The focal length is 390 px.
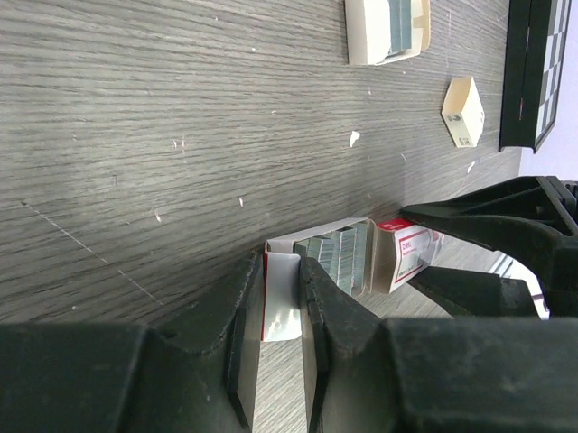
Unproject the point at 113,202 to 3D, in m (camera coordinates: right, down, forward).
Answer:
(-0.047, -0.004, 0.104)

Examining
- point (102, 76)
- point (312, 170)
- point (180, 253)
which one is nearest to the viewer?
point (102, 76)

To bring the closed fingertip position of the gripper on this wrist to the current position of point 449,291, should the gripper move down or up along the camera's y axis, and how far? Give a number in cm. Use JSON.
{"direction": "down", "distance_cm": 2.6}

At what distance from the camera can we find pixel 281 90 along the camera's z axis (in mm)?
150

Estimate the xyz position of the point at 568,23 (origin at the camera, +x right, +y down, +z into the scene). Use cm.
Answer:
(35.2, -24.4, 49.1)

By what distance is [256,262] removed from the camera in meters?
0.13

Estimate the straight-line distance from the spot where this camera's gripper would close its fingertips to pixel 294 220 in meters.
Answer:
0.03

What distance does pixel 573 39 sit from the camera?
0.55 meters

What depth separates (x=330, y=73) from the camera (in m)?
0.17

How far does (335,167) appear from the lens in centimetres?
18.8

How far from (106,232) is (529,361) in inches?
3.94

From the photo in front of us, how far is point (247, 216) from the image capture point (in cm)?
14.5

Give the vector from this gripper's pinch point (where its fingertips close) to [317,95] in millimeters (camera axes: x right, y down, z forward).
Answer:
(16, -71, 19)

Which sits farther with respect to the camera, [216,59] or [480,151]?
[480,151]

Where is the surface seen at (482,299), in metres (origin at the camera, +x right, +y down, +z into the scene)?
(0.112, 0.048, 0.225)

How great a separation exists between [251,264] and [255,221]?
0.02 m

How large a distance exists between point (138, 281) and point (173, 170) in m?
0.04

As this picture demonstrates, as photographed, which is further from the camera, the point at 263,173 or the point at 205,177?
the point at 263,173

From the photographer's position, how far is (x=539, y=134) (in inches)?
17.82

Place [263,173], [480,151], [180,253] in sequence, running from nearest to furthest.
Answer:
1. [180,253]
2. [263,173]
3. [480,151]

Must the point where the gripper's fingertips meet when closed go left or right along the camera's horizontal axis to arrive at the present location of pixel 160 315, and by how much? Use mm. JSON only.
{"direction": "left", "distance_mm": 37}

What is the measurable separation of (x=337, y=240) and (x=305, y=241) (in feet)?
0.07

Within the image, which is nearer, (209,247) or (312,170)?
(209,247)

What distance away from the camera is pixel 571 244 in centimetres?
15.1

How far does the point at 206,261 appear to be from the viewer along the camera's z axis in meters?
0.13

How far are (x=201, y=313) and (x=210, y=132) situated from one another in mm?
63

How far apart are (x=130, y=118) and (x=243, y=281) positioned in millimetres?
55
